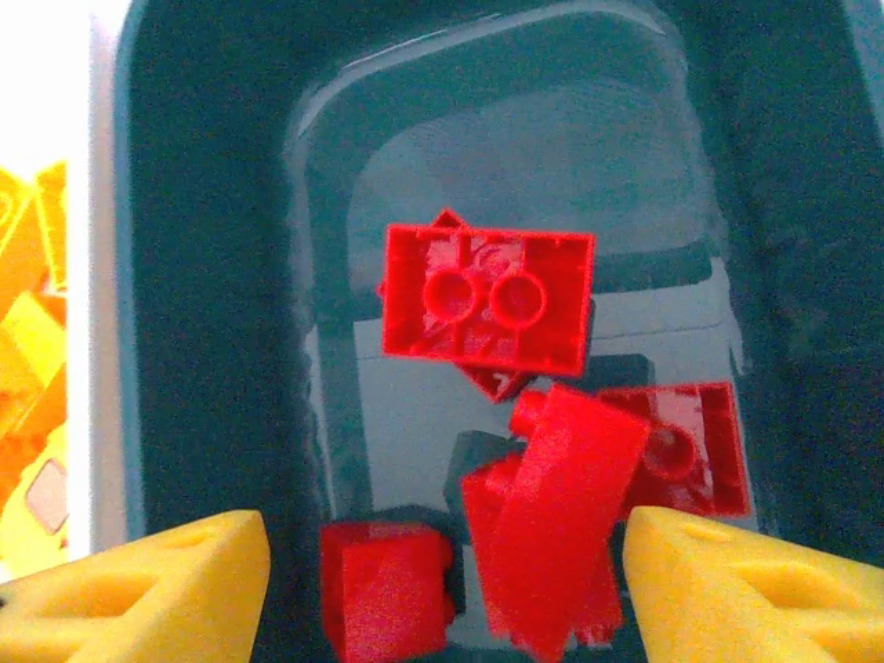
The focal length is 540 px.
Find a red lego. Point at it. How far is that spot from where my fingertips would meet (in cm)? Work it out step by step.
Where the fingertips would meet: at (444, 538), depth ~ 9.3 cm
Red lego: at (388, 608), depth ~ 14.5 cm
Forward = object depth - fingertip depth = 14.5 - 9.3 = 5.2 cm
Right of the fingertips ~ -1.4 cm
Down from the fingertips ~ 3.9 cm
Straight-line distance = sqrt(forward**2 + right**2 + down**2) = sqrt(5.2**2 + (-1.4)**2 + 3.9**2) = 6.6 cm
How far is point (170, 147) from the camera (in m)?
0.149
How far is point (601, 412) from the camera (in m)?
0.098
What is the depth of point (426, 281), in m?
0.132
